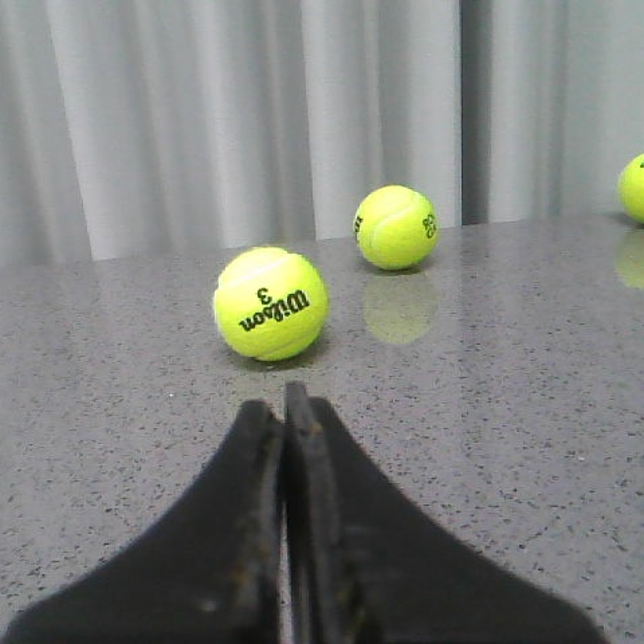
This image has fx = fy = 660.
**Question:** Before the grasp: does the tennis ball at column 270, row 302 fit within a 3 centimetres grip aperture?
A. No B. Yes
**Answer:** A

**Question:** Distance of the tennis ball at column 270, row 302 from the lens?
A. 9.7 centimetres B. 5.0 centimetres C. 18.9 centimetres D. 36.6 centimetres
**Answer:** D

